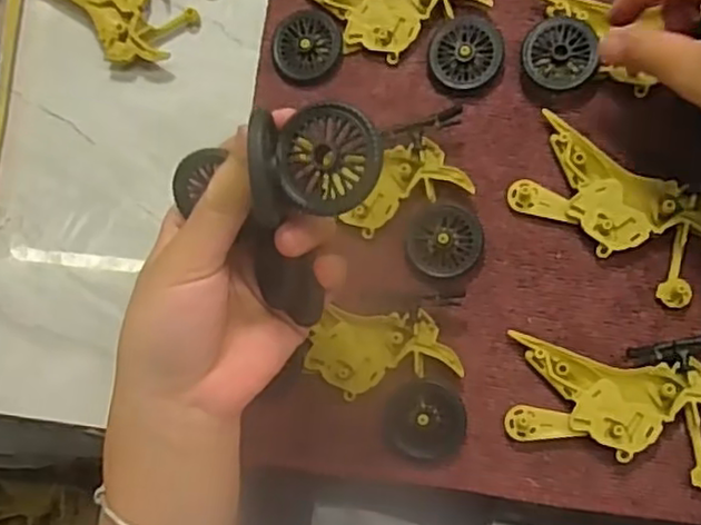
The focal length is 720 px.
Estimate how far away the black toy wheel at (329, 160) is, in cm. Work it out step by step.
Edge pixels: (329, 102), (329, 219)
True size: about 3.9 cm
Size in pixels = 219 - 102 = 117 px
Depth = focal length * true size / size in pixels = 720 * 3.9 / 117 = 24.0 cm
